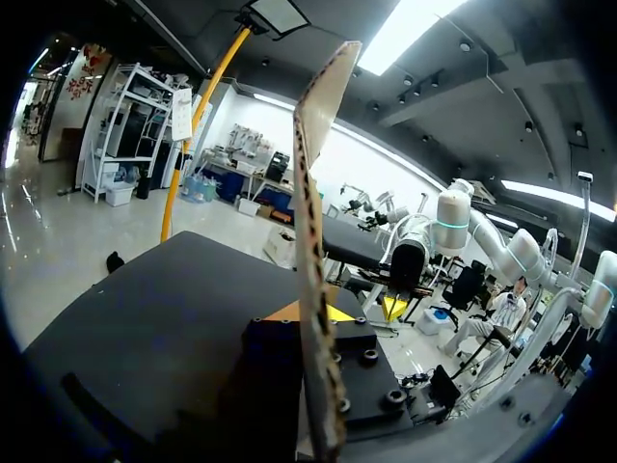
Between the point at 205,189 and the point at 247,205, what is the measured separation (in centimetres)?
89.5

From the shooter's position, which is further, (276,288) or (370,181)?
(370,181)

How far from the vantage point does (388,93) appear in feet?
10.273

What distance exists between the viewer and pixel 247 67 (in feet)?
11.569

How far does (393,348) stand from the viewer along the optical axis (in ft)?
5.192

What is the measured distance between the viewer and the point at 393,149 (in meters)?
4.259

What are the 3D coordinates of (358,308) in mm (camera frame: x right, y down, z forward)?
(162, 276, 634)

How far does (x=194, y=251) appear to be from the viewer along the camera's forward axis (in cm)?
55.0

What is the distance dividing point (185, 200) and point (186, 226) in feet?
3.744

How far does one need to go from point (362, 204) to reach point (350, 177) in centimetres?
247.4

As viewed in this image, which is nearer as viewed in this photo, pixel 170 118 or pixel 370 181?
pixel 170 118

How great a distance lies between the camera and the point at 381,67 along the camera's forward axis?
59.86 inches

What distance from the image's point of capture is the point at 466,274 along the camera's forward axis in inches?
104.57

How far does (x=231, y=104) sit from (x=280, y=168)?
219.8 cm

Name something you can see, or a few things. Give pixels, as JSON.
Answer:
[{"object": "ceiling lamps", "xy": [415, 34]}]

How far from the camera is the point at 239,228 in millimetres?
3060

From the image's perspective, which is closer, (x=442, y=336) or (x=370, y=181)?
(x=442, y=336)

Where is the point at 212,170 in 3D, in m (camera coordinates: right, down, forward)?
(-2.173, -1.250, 4.056)
